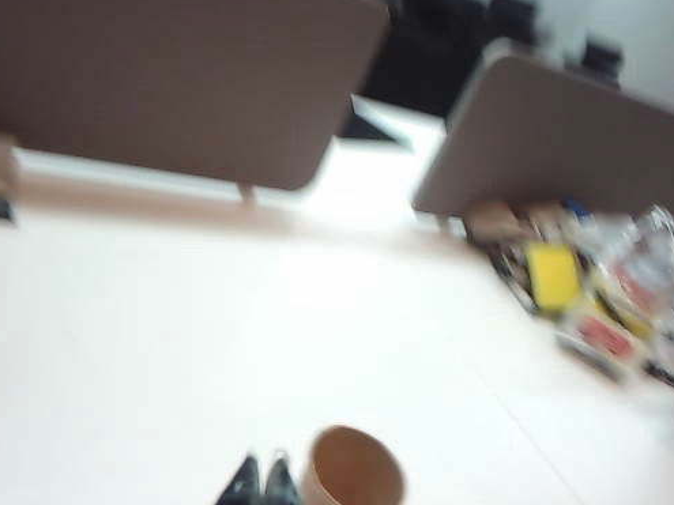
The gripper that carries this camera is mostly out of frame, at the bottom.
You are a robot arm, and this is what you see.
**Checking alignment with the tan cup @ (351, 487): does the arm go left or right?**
right

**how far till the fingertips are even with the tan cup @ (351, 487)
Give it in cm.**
roughly 24.4 centimeters

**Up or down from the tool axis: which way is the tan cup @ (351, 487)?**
down

